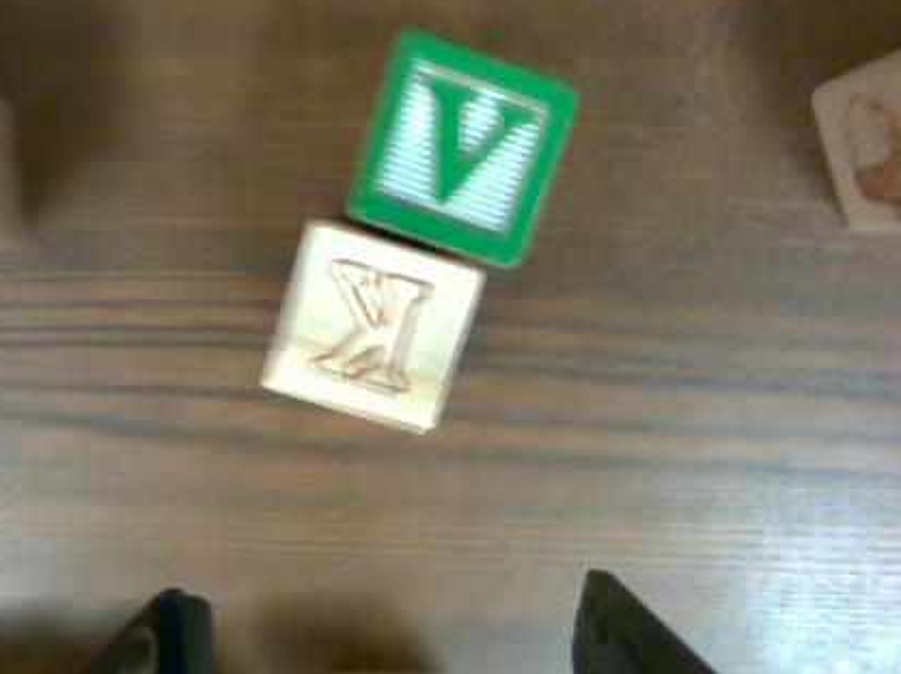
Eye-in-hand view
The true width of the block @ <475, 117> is 31 mm.
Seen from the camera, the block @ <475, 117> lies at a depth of 115 mm.
